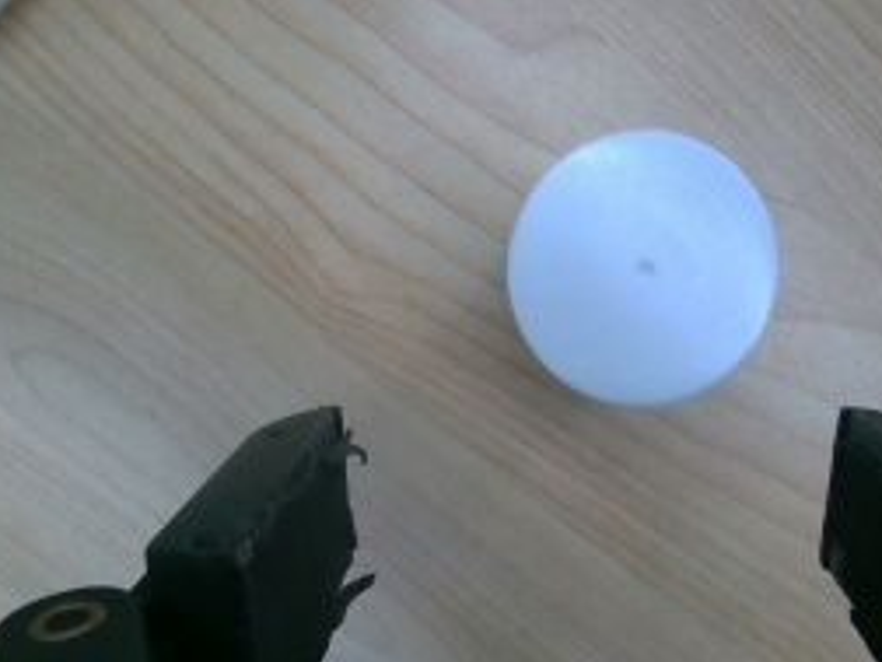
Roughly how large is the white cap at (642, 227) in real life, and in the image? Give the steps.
Real span: about 3.9 cm
Endpoints: (642, 131), (642, 404)
Span in the image = 404 - 131 = 273 px
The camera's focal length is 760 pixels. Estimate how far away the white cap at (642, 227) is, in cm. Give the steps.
Depth = focal length * real span / span in the image = 760 * 3.9 / 273 = 10.9 cm
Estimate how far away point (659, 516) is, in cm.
17.0
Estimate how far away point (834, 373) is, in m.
0.167
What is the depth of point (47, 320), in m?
0.161
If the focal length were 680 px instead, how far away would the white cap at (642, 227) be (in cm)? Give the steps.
Depth = focal length * real span / span in the image = 680 * 3.9 / 273 = 9.7 cm
